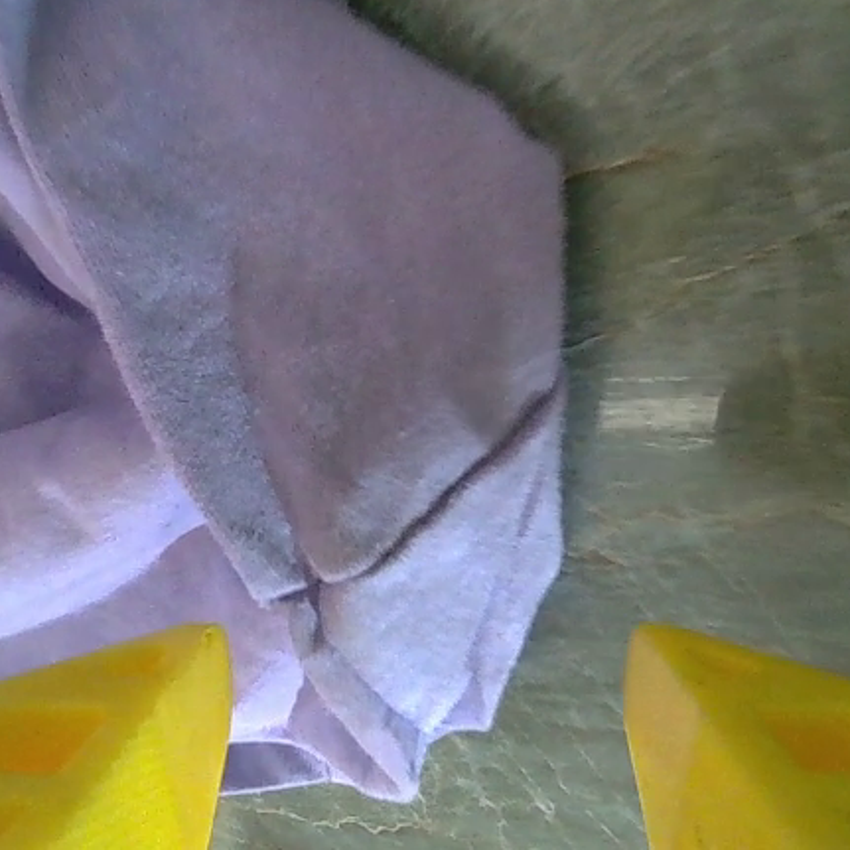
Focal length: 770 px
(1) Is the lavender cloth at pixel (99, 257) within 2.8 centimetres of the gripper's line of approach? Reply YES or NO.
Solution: NO
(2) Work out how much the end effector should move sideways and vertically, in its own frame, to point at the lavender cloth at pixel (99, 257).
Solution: 3.6 centimetres to the left and 4.7 centimetres up
